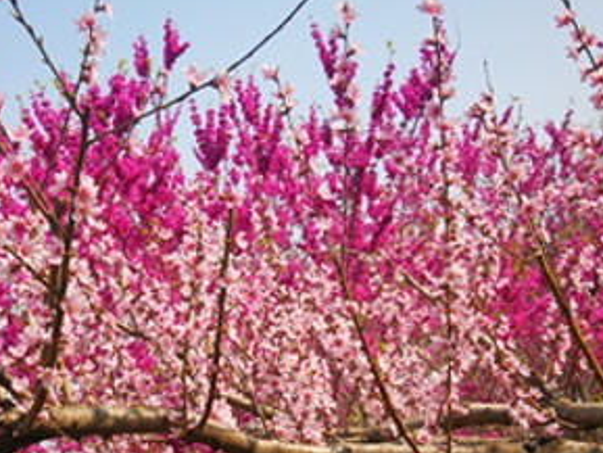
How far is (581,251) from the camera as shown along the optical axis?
5.01 metres

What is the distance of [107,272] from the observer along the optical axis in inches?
220

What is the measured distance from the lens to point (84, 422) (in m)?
2.81

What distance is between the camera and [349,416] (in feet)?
22.4

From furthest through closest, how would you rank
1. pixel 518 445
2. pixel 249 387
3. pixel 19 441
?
pixel 249 387 > pixel 518 445 > pixel 19 441

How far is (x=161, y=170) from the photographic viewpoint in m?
6.20

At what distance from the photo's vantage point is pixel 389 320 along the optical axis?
18.1 ft

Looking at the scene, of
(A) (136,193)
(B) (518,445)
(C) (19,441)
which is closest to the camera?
(C) (19,441)

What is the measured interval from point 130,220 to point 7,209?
1.91 meters

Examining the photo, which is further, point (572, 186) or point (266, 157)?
point (266, 157)

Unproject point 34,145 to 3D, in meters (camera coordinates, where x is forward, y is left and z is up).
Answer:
(5.63, 1.58, 0.48)

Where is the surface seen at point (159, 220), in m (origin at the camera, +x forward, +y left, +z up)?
(6.26, 0.93, 0.04)

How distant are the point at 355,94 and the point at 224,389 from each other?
189 centimetres

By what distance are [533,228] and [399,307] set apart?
125 inches

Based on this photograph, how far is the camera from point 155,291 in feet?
17.7

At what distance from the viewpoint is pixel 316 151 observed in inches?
208

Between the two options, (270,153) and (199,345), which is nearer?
(199,345)

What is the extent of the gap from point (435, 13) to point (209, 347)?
7.27 ft

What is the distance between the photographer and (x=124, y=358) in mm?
5106

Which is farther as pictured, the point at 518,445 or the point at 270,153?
the point at 270,153

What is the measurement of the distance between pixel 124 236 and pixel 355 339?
5.38 ft

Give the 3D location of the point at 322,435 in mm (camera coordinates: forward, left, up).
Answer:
(4040, -85, -869)

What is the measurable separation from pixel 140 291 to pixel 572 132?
2.54m
